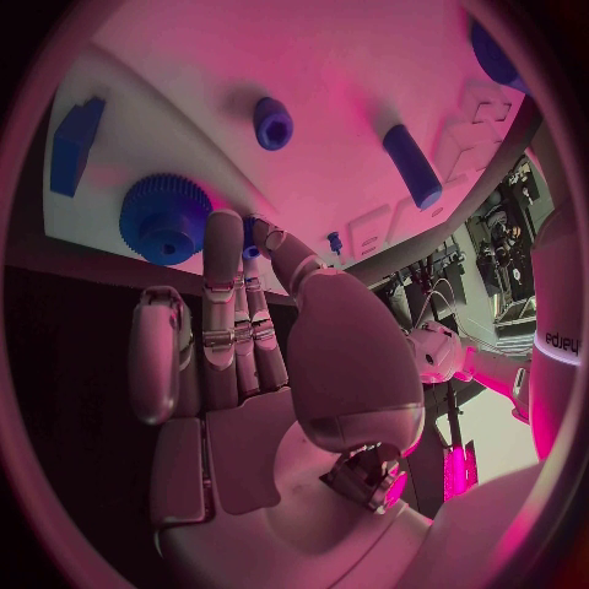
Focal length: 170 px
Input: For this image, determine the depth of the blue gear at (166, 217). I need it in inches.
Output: 3 inches.
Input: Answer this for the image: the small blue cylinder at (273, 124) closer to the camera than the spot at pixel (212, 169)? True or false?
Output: True.
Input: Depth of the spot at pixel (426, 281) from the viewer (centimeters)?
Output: 68 centimeters.
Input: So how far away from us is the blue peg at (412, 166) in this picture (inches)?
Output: 2 inches.
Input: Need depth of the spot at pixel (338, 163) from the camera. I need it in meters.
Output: 0.08 meters.
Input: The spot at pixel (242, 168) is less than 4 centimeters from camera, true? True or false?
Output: False.
